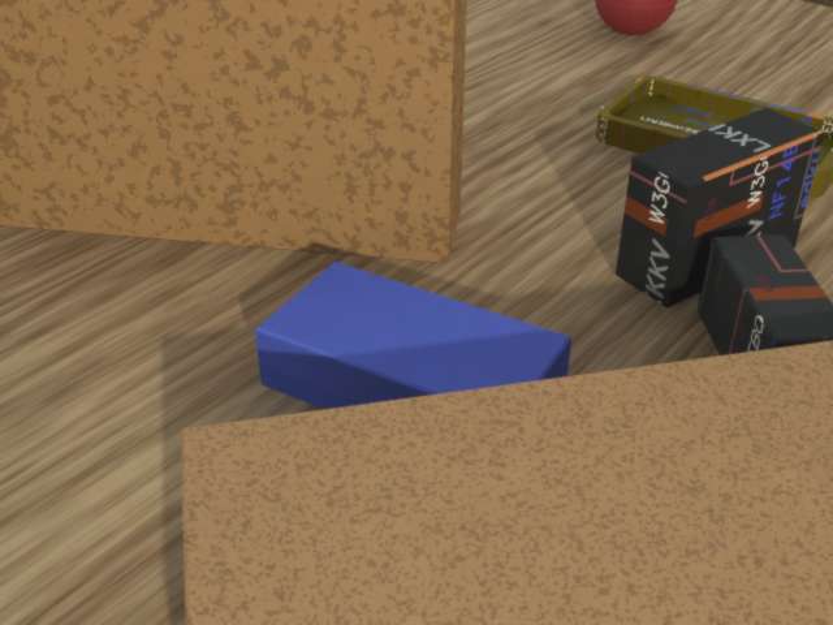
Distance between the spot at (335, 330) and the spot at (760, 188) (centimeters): 15.9
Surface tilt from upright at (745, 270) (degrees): 89
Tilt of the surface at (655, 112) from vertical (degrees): 90
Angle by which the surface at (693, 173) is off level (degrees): 1
